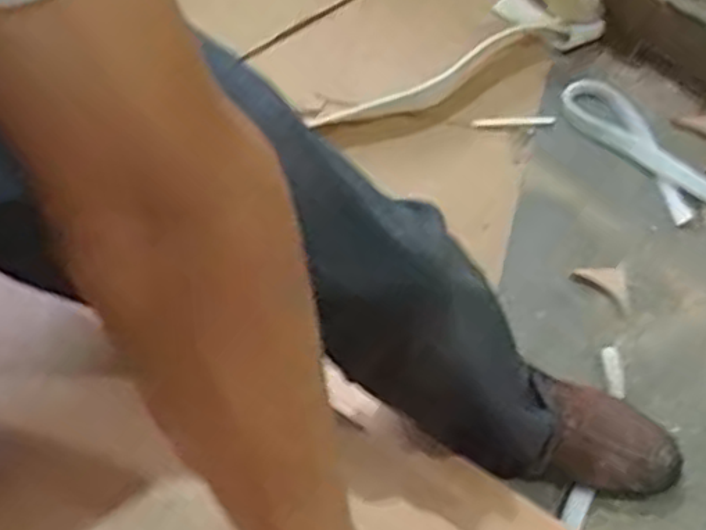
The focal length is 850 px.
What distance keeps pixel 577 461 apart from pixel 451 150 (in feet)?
1.540

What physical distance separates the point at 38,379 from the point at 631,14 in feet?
3.142

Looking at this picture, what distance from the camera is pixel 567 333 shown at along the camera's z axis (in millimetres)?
997

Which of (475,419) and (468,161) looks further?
(468,161)

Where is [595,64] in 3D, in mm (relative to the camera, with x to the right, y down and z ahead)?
(357, -297, 1234)

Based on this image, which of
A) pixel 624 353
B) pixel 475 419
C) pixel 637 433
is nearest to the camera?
pixel 475 419

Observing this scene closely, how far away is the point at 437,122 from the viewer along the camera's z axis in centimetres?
119.5

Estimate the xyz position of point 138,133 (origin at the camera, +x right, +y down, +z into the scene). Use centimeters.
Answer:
(-6.1, -3.8, 26.9)

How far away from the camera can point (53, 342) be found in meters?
0.582

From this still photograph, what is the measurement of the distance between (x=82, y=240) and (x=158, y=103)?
5.8 centimetres

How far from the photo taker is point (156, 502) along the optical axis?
50.8cm

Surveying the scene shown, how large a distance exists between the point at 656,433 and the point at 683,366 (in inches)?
4.25

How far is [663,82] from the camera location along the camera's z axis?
1.185m

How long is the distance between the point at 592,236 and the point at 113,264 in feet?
2.773

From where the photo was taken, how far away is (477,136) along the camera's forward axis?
115.0cm

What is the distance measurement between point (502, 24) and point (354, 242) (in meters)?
0.939

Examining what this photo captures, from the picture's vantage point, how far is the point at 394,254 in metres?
0.488

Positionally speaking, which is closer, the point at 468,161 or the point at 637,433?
the point at 637,433

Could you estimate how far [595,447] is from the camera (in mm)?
836

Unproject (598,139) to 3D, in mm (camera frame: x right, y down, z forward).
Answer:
(338, -174, 1148)

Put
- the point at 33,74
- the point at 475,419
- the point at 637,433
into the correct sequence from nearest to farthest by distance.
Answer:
the point at 33,74 < the point at 475,419 < the point at 637,433

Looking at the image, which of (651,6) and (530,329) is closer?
(530,329)

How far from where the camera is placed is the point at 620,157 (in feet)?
3.704
